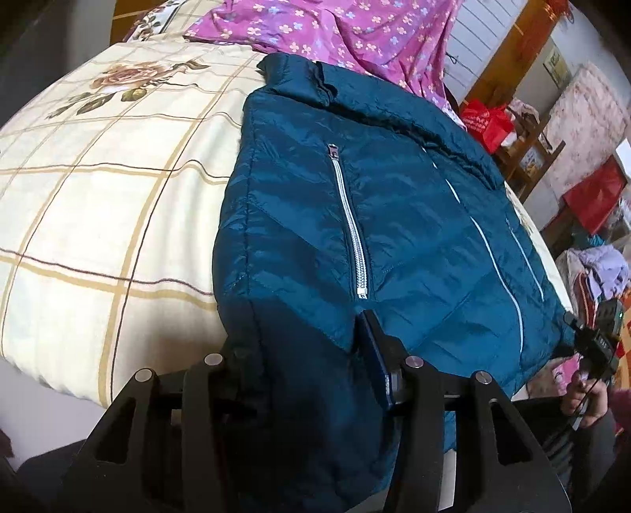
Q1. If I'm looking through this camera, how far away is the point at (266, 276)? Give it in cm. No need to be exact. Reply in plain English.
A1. 11 centimetres or so.

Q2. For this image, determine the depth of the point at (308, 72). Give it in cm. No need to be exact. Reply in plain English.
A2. 29 centimetres or so.

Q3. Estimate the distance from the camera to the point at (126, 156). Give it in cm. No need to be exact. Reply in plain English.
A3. Around 15 centimetres.

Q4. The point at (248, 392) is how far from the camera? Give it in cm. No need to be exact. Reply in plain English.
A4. 7 centimetres, roughly.

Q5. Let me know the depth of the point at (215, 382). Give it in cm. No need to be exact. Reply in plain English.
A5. It's about 7 centimetres away.

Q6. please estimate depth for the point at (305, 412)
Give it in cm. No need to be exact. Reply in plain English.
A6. I'd say 8 centimetres.

